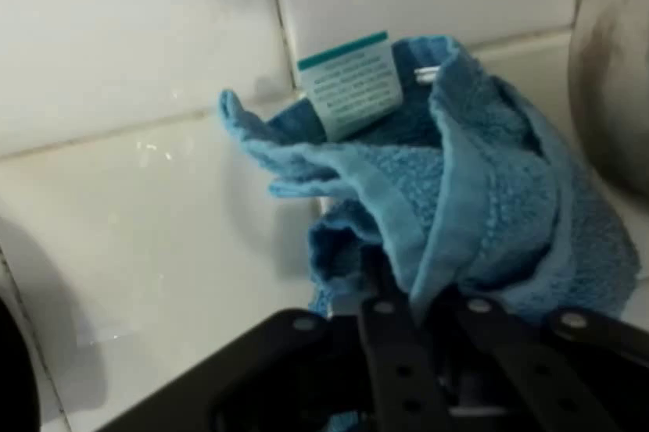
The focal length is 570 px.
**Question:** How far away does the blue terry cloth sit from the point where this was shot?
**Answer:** The depth is 13.7 cm.

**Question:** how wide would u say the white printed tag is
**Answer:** 2.8 cm

